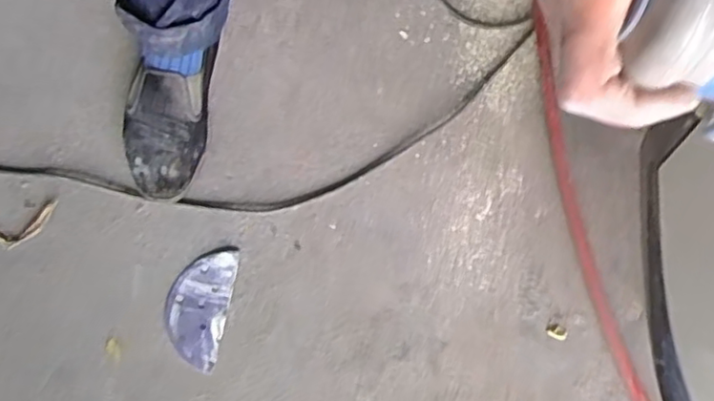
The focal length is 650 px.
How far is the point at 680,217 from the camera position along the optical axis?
42.8 centimetres

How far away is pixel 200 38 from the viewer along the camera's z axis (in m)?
0.751

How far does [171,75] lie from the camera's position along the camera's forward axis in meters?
0.767

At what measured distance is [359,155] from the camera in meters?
0.840

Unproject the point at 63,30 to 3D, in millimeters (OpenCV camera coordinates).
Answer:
(-386, -224, 862)

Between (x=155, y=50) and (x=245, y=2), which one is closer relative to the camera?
(x=155, y=50)

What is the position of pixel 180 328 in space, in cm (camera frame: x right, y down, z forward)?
(-20.9, 15.2, 77.6)

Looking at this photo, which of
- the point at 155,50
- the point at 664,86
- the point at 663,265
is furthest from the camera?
the point at 155,50

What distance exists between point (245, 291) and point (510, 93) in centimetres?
42.3

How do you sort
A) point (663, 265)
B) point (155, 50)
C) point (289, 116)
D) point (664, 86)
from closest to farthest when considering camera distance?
1. point (664, 86)
2. point (663, 265)
3. point (155, 50)
4. point (289, 116)

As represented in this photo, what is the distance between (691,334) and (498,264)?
40.0cm

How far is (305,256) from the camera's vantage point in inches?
31.74

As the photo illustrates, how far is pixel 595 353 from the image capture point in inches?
31.06

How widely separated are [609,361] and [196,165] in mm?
555

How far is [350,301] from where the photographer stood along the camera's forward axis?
2.613ft

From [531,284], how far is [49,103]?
65.1 cm

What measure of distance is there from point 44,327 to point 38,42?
36.8cm

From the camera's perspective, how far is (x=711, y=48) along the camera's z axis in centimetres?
22.4

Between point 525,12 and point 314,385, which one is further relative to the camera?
point 525,12

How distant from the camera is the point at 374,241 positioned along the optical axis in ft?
2.670

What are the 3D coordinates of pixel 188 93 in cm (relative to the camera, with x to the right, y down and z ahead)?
(-20.3, -12.9, 78.7)

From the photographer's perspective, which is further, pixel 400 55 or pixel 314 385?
pixel 400 55

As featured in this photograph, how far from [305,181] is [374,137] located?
0.350 feet
